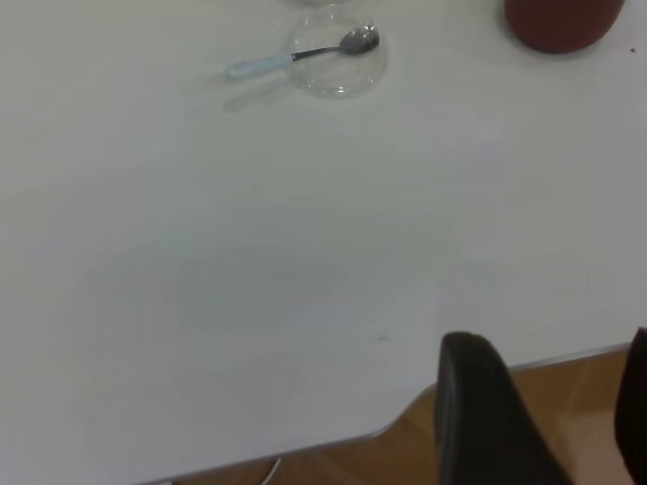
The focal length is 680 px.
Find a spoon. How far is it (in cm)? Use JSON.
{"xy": [361, 39], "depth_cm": 57.8}
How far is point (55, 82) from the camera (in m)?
0.56
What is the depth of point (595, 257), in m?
0.50
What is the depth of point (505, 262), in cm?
49.6
